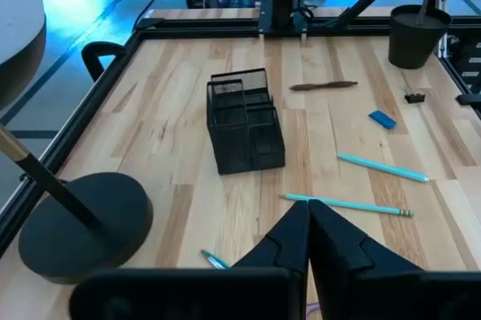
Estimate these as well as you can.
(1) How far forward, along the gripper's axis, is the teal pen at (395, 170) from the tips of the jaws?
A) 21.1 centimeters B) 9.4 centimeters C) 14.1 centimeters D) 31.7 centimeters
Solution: D) 31.7 centimeters
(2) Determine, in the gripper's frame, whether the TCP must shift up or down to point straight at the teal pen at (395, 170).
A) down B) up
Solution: A) down
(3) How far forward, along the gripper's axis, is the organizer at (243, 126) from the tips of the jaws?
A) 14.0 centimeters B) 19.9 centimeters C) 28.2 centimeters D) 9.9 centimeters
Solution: C) 28.2 centimeters
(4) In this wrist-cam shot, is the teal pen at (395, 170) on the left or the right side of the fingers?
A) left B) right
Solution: B) right
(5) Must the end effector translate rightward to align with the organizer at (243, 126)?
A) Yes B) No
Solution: B) No
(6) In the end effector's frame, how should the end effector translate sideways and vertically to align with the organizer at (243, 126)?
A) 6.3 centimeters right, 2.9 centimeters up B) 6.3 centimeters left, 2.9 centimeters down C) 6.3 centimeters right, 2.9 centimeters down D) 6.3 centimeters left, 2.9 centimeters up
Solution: B) 6.3 centimeters left, 2.9 centimeters down
